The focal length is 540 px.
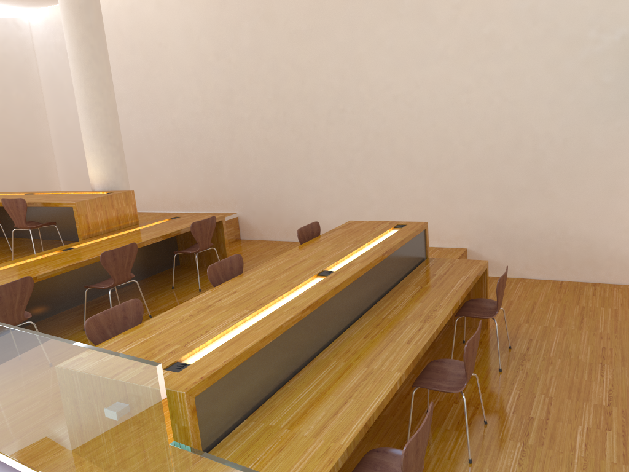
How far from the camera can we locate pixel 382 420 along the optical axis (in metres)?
3.46

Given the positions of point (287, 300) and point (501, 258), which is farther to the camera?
point (501, 258)

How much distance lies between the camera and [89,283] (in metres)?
5.42

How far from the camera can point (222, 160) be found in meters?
7.50

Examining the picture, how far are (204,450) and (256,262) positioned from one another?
13.6 ft

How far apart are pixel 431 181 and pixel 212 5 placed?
11.9 ft

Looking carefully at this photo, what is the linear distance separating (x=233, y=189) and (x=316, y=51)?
220cm

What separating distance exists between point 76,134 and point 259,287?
673cm

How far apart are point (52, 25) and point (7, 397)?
295 inches

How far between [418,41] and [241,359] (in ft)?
15.0

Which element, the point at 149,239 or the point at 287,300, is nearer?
the point at 287,300

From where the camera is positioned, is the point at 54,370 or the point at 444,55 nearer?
the point at 54,370

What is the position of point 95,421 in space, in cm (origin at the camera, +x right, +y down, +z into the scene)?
(-92, 78, 230)

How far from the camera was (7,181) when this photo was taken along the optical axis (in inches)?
332

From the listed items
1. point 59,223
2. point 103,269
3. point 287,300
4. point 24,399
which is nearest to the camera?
point 24,399

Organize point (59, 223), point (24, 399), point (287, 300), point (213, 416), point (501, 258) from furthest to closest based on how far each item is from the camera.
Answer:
point (59, 223) → point (501, 258) → point (287, 300) → point (24, 399) → point (213, 416)

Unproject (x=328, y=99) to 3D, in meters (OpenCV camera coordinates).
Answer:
(0.17, -1.64, 6.54)

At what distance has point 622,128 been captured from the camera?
517 centimetres

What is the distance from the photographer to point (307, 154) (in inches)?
270

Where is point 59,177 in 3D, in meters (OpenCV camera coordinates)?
(-4.30, -0.99, 9.21)

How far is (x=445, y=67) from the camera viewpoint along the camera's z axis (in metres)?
5.81

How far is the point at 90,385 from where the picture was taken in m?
2.26

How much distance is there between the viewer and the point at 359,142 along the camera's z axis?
21.3ft
